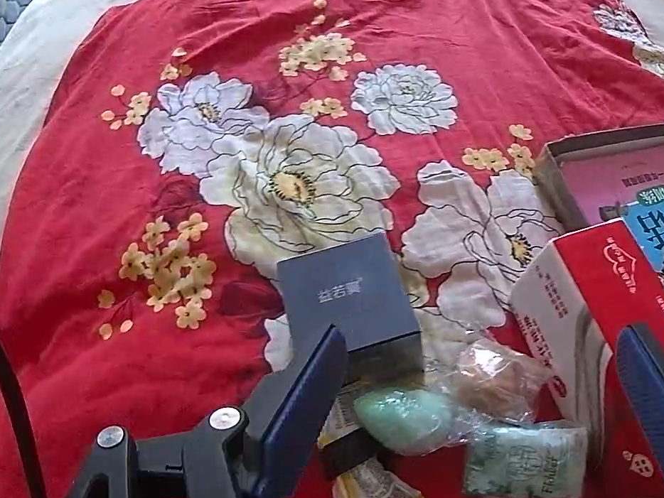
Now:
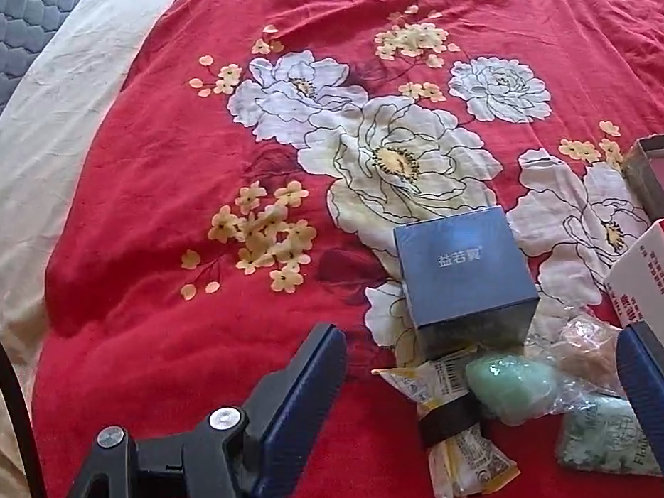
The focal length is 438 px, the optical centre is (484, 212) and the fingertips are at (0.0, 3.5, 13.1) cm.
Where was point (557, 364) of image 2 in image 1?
[451, 395]
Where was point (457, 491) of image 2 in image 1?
out of view
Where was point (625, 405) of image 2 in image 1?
[528, 434]
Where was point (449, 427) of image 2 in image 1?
[344, 461]
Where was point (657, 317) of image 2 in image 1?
[559, 341]
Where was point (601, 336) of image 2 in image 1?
[497, 363]
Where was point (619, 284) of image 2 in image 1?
[521, 304]
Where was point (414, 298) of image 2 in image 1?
[297, 334]
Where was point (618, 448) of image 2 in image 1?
[523, 478]
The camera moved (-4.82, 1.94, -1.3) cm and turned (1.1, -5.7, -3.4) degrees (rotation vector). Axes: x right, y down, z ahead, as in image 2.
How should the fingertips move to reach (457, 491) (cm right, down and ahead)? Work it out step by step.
Same point in image 1: out of view, so can't triangulate
Depth ≈ 22.2 cm
Right of the camera ≈ -1.6 cm
Down from the camera ≈ 16.6 cm
Offset = (right, down, depth) - fingertips = (-1.6, 16.6, 22.2) - (0.0, 3.5, 13.1) = (-1.6, 13.1, 9.1) cm
Would the fingertips close on that exact spot? no
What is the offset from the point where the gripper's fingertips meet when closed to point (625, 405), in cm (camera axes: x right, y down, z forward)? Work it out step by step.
Same point in image 1: (528, 434)
Lens distortion: too large to triangulate
Depth ≈ 24.7 cm
Right of the camera ≈ 8.9 cm
Down from the camera ≈ 12.1 cm
Offset = (right, down, depth) - fingertips = (8.9, 12.1, 24.7) - (0.0, 3.5, 13.1) = (8.9, 8.6, 11.6) cm
Would the fingertips close on that exact spot? no
